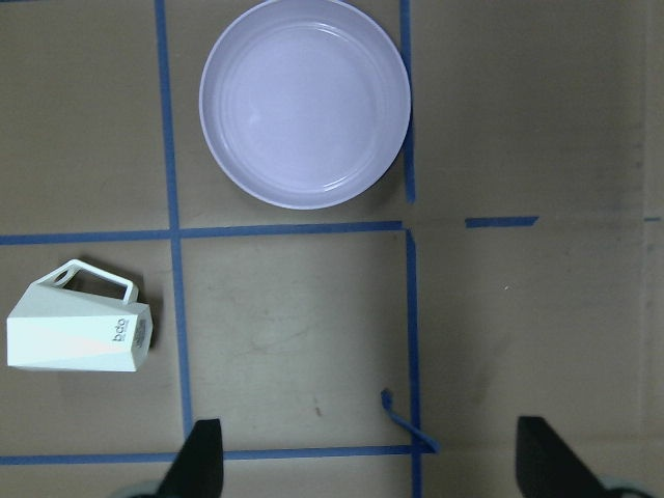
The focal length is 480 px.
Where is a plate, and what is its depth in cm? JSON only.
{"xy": [305, 95], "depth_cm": 47.5}
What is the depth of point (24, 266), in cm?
49.5
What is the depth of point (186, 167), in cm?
48.5
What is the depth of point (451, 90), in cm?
47.8
